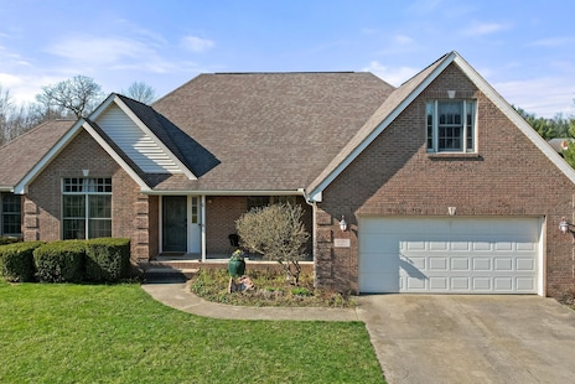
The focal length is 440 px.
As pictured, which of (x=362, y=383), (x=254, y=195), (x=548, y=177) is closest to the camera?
(x=362, y=383)

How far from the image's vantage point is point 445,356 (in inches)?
335

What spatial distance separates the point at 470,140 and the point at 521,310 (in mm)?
4776

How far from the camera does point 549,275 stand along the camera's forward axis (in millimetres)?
12602

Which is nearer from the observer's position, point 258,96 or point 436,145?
point 436,145

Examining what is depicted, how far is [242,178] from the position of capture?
15.4m

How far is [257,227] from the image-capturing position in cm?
1313

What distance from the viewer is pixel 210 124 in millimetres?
18137

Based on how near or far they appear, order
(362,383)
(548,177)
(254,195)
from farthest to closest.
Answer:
1. (254,195)
2. (548,177)
3. (362,383)

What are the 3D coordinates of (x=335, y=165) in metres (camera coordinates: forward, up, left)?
(13.28, 0.79, -1.41)

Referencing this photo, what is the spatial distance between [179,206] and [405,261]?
860cm

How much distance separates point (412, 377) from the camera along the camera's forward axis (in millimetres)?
7510

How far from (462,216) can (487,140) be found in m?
2.24

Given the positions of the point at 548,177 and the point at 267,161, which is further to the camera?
the point at 267,161

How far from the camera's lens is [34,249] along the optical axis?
13566 millimetres

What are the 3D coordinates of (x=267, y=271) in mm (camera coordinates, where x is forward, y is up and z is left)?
(14629, -2651, 688)

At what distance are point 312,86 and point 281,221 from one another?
916 cm

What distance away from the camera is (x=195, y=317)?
1039 cm

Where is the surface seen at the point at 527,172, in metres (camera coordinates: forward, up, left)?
(12.68, 0.53, -6.69)

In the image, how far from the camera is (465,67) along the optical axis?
1268 centimetres

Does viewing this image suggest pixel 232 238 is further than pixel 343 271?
Yes

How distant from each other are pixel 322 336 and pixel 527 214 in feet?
23.9

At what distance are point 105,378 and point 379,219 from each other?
8.44 meters
